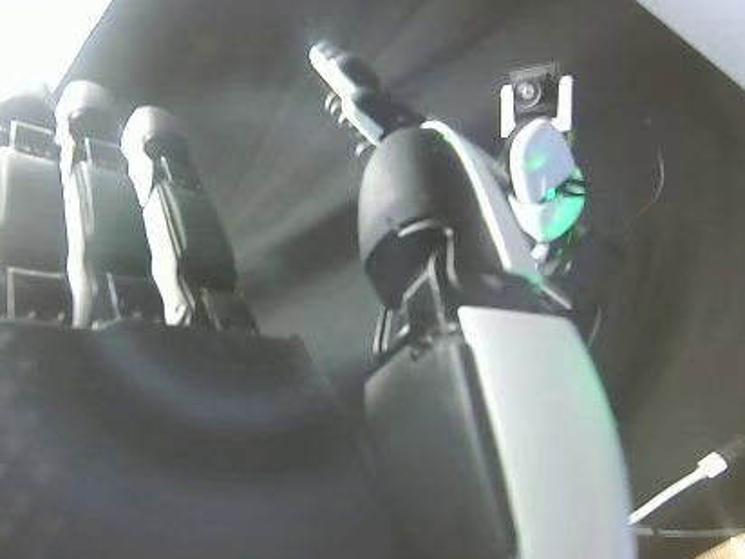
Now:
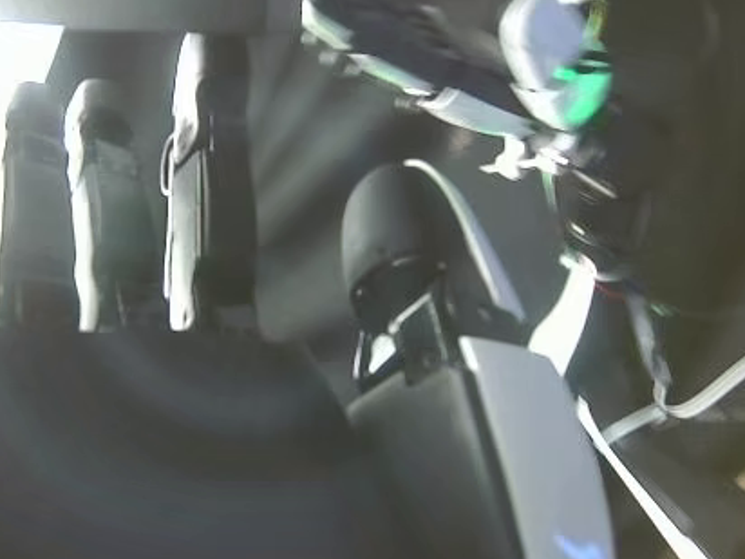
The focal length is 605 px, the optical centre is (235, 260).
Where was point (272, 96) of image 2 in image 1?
[253, 163]
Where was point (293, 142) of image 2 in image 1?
[266, 209]
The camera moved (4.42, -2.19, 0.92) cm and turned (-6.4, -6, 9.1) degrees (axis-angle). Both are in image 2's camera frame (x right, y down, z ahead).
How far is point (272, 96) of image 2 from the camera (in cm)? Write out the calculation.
Match in image 1: (253, 163)
Lens distortion: small
With the camera's turn undone = (253, 163) rotated by (6.4, 6, -9.1) degrees = (296, 85)
Parallax in x = 296 − 272 = 24 px
Pixels from centre = 296 − 235 = 61 px
Depth = (focal length × move right − pixels from centre × move ahead) ÷ parallax = (605 × 4.42 − 61 × 0.92) ÷ 24 = (2674.1 − 56.12) ÷ 24 = 2617.98 ÷ 24 = 109.1 cm
